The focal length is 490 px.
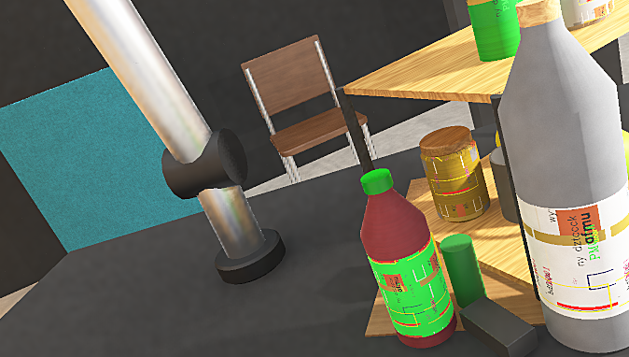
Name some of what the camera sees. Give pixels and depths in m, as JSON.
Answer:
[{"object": "jar", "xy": [454, 174], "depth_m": 0.651}, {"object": "cylinder", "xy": [463, 268], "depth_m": 0.515}, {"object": "box", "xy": [499, 329], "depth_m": 0.463}, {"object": "bottle", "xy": [405, 264], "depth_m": 0.472}]

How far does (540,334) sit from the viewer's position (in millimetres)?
474

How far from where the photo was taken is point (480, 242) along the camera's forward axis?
62.8 cm

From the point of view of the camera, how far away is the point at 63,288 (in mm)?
1042

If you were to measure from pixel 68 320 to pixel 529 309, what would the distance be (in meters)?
0.786

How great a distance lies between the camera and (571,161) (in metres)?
0.358

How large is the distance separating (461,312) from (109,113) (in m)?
2.045

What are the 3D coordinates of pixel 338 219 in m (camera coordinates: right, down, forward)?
(0.043, 0.073, 0.867)

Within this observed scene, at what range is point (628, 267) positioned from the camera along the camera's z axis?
1.299ft

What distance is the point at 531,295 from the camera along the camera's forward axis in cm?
52.1

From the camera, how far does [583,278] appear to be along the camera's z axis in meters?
0.399

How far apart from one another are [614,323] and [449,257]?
6.39 inches

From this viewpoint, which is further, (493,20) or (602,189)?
(493,20)

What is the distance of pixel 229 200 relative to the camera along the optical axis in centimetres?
75.6

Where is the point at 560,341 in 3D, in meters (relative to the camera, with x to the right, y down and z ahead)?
(0.235, 0.156, 0.452)

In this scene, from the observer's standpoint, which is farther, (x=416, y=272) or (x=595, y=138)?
(x=416, y=272)

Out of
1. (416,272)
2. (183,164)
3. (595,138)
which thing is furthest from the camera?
(183,164)

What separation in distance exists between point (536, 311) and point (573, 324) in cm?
7.2
